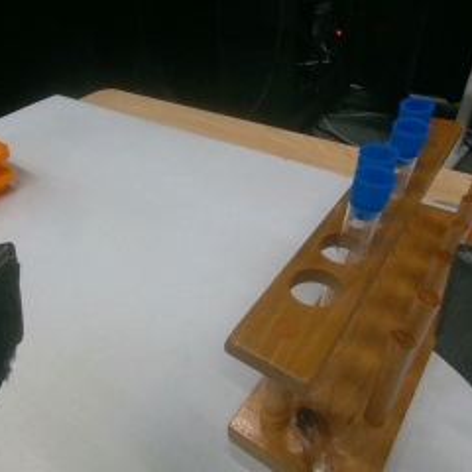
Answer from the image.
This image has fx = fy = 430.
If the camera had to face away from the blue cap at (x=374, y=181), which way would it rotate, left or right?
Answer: Left.
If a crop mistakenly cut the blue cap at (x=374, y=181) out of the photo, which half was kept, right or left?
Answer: Left.
